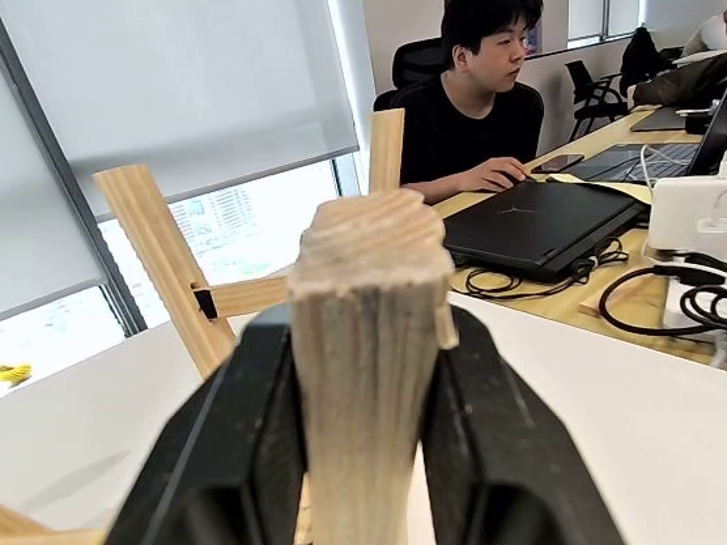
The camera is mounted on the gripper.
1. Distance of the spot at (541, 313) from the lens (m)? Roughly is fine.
0.44
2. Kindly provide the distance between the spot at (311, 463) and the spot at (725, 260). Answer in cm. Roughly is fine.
48
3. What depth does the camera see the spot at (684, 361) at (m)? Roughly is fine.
0.33
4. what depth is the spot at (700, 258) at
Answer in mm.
383
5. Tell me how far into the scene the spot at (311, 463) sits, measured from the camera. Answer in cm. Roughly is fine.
8
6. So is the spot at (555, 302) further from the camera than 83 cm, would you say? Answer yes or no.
no
